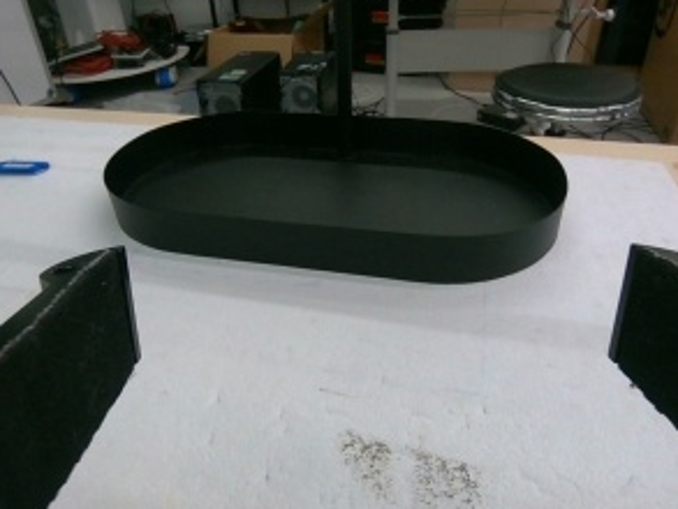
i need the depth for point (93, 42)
approximately 2.688 m
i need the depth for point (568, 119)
approximately 1.087 m
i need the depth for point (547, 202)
approximately 0.319 m
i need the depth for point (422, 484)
approximately 0.178 m
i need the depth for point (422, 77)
approximately 2.751 m
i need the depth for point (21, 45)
approximately 2.158 m
